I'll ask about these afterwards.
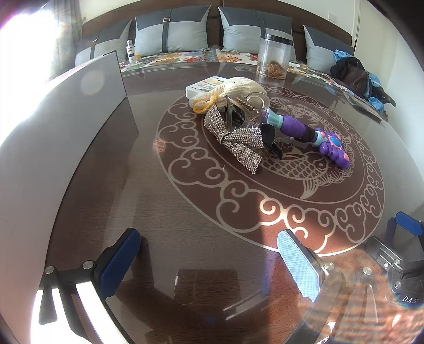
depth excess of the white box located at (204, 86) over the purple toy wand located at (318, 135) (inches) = 2.9
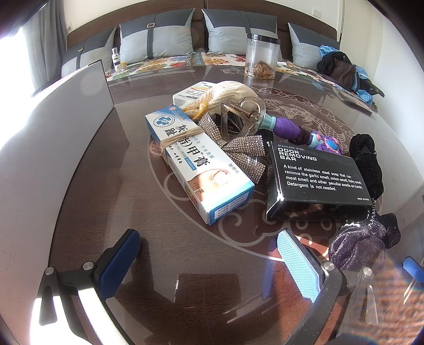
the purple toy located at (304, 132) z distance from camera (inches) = 5.9
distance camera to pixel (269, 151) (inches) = 4.7
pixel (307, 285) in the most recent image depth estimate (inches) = 2.3
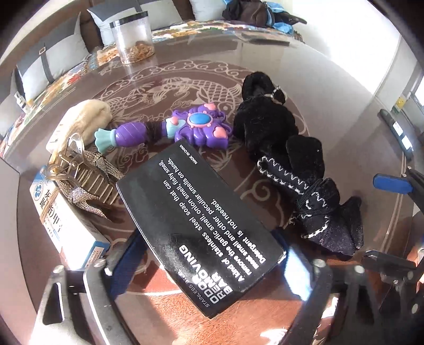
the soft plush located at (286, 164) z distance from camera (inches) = 4.1
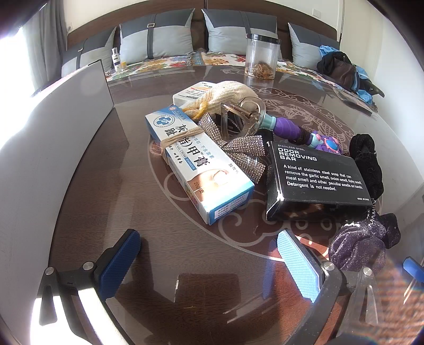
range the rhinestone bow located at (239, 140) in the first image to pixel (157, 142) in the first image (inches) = 3.5
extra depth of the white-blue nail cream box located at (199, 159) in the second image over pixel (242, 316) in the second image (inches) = 1.9
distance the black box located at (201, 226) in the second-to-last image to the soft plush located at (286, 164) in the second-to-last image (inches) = 2.8
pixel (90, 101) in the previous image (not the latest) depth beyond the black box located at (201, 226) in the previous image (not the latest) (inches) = 1.8
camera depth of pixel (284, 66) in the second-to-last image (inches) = 9.3
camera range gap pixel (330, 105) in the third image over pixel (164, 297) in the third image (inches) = 3.6
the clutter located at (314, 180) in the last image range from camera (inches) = 4.0
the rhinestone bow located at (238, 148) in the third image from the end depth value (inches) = 5.2
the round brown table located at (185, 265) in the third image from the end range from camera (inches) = 4.0
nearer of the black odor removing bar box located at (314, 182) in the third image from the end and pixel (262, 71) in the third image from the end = black odor removing bar box located at (314, 182) in the third image from the end
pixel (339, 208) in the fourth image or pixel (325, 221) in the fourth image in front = pixel (339, 208) in the fourth image
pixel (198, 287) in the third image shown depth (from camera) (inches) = 2.9
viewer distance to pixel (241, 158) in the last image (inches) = 5.3
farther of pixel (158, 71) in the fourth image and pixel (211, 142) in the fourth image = pixel (158, 71) in the fourth image
